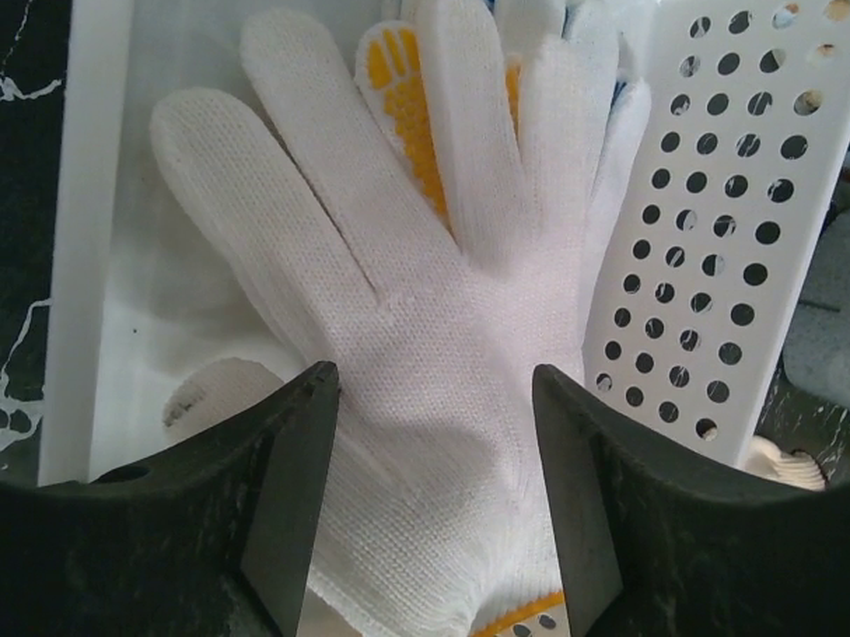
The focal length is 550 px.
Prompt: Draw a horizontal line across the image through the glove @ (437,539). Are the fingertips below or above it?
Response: Above.

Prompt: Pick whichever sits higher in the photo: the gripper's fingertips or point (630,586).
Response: The gripper's fingertips.

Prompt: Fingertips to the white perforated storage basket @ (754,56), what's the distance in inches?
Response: 6.9 in.

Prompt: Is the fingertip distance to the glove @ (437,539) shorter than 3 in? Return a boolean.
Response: true

